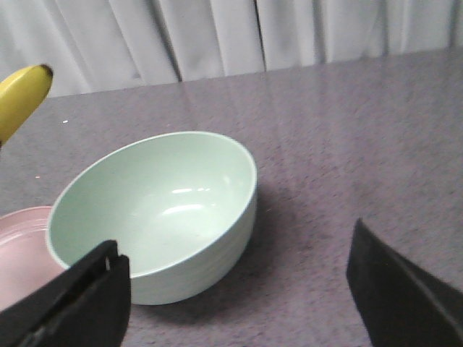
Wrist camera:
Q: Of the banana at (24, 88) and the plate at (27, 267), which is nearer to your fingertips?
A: the banana
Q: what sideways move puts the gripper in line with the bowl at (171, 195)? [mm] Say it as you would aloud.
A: seventy-six millimetres to the left
